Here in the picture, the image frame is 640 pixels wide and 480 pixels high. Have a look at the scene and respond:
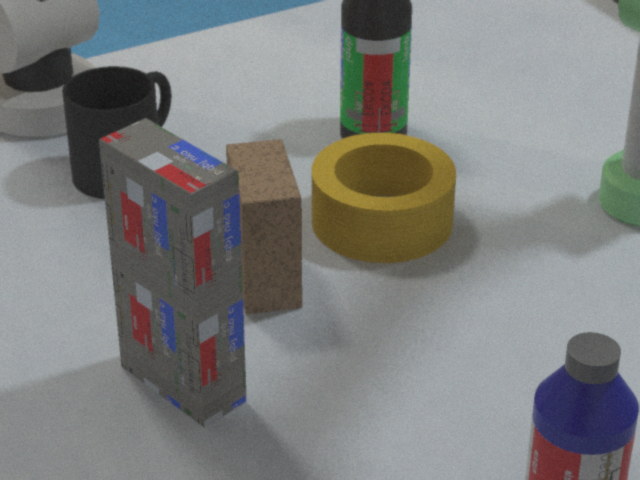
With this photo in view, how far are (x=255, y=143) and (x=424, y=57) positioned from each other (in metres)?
0.360

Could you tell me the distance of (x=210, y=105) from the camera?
1.301 meters

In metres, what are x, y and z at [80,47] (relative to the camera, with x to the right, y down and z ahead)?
(-0.437, -0.351, 2.678)

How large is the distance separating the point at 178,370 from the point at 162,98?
0.345m

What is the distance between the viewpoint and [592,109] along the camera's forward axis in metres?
1.296

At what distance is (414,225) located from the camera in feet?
3.581

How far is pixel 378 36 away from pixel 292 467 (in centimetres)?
40.2

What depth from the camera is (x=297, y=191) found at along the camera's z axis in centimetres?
101.0

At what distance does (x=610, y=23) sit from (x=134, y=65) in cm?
46.4

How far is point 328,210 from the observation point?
1103 millimetres

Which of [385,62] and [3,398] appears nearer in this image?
[3,398]

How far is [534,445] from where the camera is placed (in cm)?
85.0

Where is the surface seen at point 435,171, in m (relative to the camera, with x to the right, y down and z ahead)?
(0.088, -0.052, 1.123)

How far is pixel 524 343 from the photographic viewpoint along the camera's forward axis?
102.8 centimetres

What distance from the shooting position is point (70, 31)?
48.40 inches

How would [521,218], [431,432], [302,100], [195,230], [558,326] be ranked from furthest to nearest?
[302,100] > [521,218] > [558,326] > [431,432] > [195,230]

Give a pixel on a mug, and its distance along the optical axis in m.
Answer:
(104, 122), 1.136 m

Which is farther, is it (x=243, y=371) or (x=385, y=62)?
(x=385, y=62)
